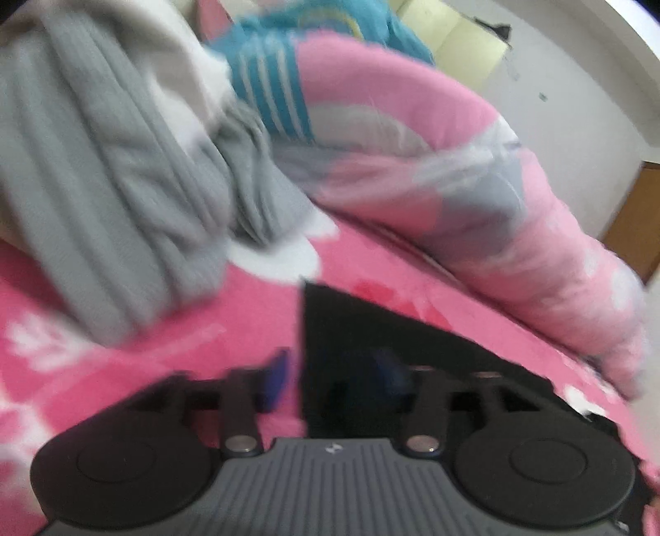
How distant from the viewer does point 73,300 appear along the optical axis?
0.091 metres

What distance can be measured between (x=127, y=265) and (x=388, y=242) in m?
0.352

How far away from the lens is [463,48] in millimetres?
1362

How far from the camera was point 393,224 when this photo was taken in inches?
15.59

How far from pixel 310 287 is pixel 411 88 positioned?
0.287 metres

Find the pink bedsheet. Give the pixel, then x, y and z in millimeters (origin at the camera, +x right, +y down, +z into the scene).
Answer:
(256, 313), at (-47, 19, 187)

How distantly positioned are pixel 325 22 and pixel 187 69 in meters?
0.432

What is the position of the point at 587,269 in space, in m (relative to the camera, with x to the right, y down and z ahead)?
(0.469, -0.026, 0.424)

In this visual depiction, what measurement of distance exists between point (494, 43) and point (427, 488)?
2.223 metres

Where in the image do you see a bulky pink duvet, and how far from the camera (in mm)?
(516, 231), 366 mm

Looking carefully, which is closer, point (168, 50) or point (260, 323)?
point (168, 50)

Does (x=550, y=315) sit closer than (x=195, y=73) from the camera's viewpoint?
No

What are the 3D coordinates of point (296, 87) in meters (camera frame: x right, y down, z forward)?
(-0.044, -0.240, 0.321)

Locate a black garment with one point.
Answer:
(371, 326)

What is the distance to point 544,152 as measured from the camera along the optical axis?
1789 millimetres

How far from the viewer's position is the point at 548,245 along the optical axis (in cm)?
37.3

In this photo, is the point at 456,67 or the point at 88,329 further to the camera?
the point at 456,67

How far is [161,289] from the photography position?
127 mm

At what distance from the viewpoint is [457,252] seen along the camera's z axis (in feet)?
1.342

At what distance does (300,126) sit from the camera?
359mm
